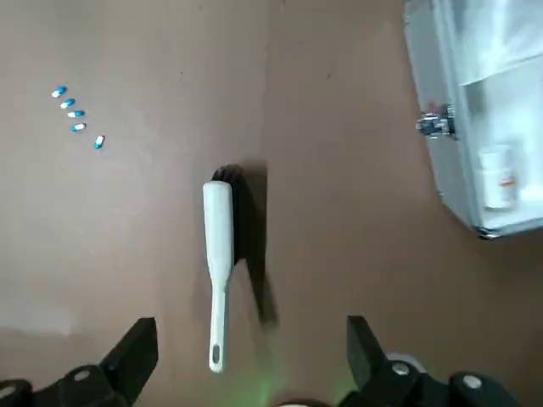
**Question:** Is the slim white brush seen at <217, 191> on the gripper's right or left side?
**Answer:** Left.

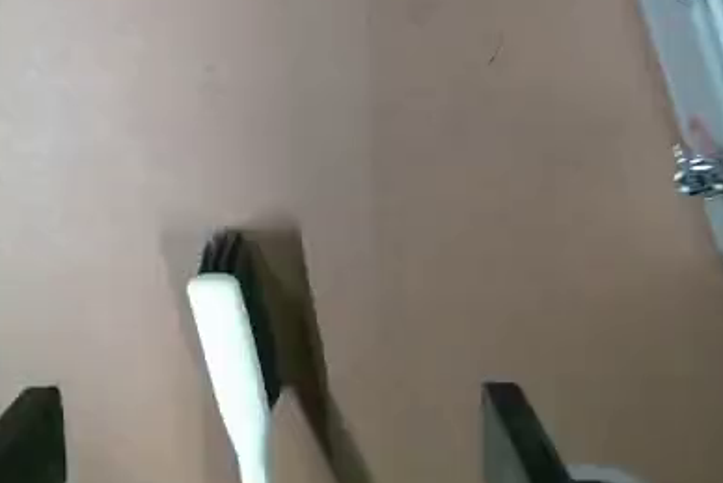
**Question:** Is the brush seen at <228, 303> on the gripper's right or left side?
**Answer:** Left.

